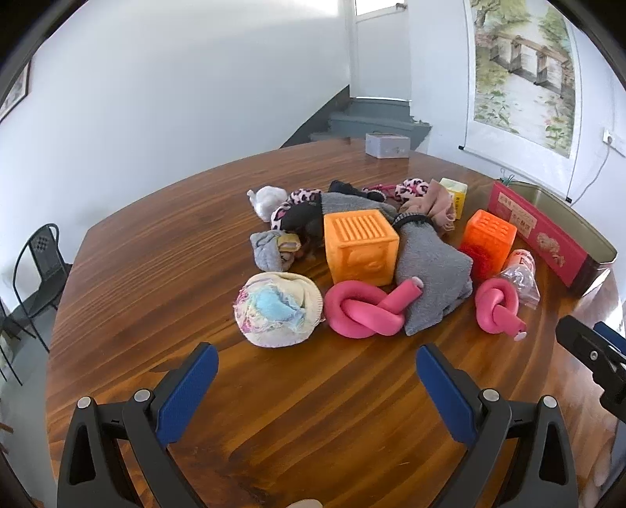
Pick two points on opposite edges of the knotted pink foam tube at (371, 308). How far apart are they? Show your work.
Physical size ≈ 6.0 cm
Edge pixels: (324, 311), (406, 306)
Apparent size = √((406 − 324)² + (311 − 306)²) = 82 px
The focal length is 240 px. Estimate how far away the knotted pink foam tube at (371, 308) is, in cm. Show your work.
Distance from the camera = focal length × physical size ÷ apparent size = 240 × 6.0 ÷ 82 = 17.6 cm
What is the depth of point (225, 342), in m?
0.181
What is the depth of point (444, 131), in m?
1.229
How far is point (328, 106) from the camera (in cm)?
178.0
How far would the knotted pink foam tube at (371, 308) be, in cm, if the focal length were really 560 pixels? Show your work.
Distance from the camera = focal length × physical size ÷ apparent size = 560 × 6.0 ÷ 82 = 41.0 cm
